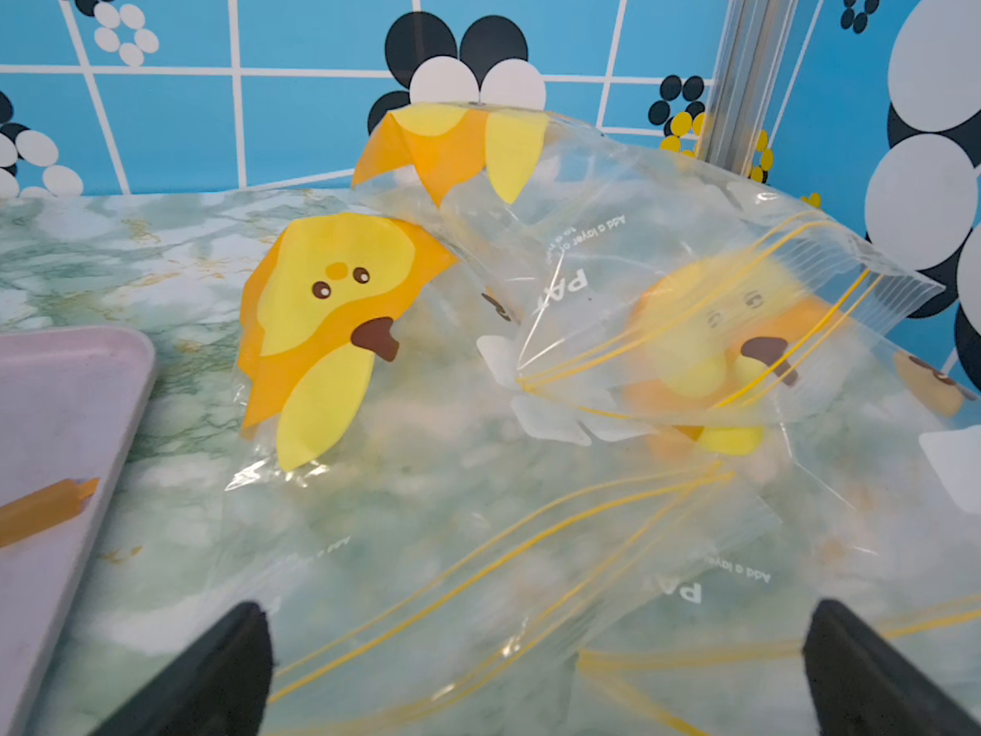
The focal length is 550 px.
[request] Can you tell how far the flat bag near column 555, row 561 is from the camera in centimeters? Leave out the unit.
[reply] 20.5
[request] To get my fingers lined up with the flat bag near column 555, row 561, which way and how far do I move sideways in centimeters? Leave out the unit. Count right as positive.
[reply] +1.1
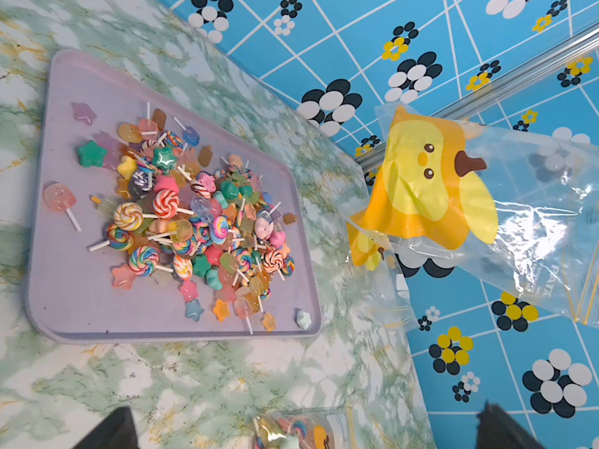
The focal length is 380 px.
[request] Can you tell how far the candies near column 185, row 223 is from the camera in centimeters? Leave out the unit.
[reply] 37.1
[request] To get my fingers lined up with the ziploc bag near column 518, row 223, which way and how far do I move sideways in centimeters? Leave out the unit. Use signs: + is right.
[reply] +16.8
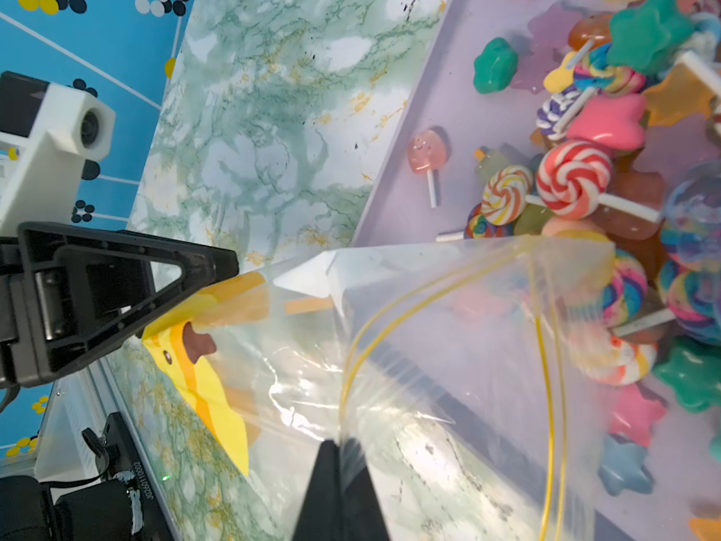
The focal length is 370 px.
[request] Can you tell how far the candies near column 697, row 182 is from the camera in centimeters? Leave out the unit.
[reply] 11.2
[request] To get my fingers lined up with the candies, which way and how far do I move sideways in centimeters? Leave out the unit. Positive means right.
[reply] +11.0
